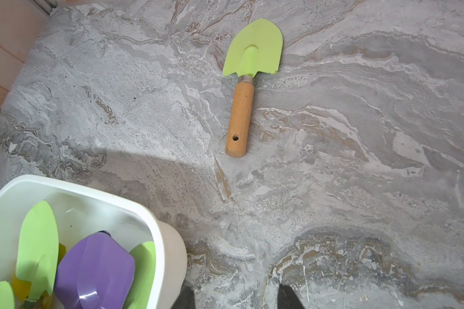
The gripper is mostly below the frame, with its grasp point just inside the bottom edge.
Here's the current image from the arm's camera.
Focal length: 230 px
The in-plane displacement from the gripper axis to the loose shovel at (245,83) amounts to 0.01 metres to the right and 0.05 metres up.
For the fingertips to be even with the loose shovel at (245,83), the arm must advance 0.21 metres.
